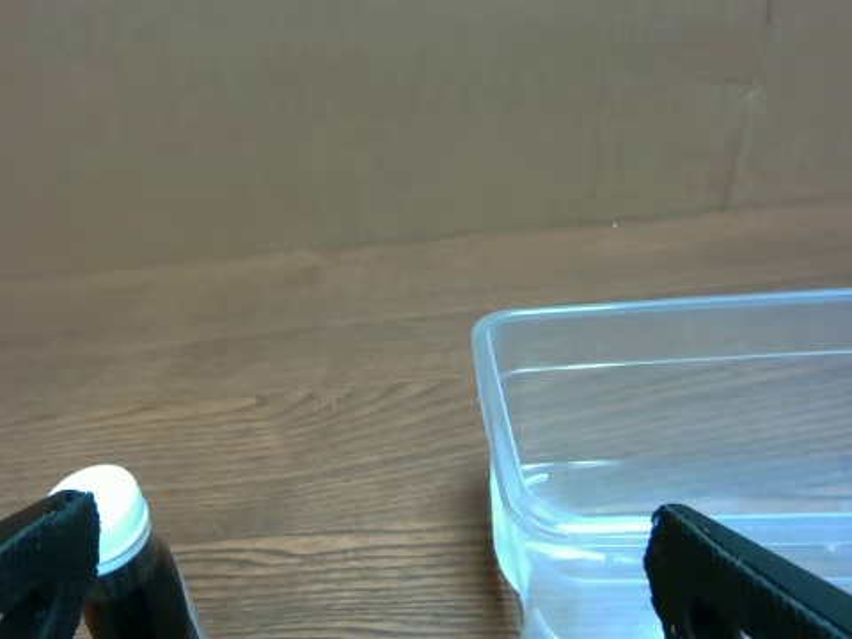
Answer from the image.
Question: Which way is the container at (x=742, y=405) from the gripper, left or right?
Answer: right

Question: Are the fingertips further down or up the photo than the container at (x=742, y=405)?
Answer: down

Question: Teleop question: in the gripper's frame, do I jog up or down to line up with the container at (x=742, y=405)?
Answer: down

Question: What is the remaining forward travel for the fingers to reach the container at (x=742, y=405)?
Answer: around 17.8 centimetres

